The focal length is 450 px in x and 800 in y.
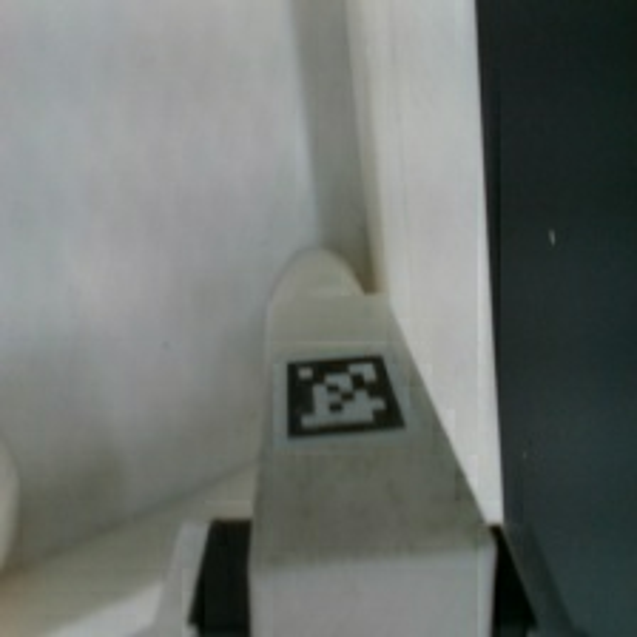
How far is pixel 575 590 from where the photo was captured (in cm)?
17.5

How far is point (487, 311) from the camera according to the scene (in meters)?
0.120

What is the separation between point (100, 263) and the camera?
134 millimetres

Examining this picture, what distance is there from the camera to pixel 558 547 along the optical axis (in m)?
0.171

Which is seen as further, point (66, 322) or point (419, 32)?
point (66, 322)

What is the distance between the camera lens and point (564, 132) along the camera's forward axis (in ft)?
0.477

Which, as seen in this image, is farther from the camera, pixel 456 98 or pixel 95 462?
pixel 95 462

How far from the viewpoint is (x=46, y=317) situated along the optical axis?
0.135 m

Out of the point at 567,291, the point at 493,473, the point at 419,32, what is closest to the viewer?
the point at 419,32

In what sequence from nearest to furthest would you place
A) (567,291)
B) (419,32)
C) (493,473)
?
(419,32) → (493,473) → (567,291)

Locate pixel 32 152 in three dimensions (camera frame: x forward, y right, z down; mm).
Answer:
(128, -82, -26)

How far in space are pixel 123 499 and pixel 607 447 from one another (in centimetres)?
17.1

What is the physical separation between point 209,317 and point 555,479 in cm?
12.8

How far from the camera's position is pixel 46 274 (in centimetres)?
13.3

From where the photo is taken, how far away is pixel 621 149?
0.487 feet

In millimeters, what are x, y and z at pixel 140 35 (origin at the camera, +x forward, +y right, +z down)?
(126, -51, -44)

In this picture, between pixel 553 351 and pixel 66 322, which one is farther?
pixel 553 351

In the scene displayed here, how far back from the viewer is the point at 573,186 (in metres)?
0.148

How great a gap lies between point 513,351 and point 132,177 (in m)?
0.127

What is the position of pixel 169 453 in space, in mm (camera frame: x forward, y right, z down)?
(146, -50, 26)

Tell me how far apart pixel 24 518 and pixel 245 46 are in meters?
0.110

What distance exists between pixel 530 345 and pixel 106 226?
0.139 m

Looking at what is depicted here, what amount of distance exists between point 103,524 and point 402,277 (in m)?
0.107
